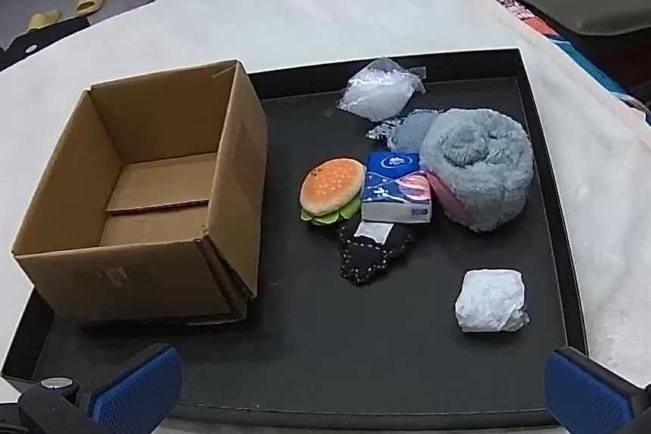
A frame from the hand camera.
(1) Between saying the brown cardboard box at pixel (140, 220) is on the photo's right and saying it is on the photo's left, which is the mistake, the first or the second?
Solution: the first
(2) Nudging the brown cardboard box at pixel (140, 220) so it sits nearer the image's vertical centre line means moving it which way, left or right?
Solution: right
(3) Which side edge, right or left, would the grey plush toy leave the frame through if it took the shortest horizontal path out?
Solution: right
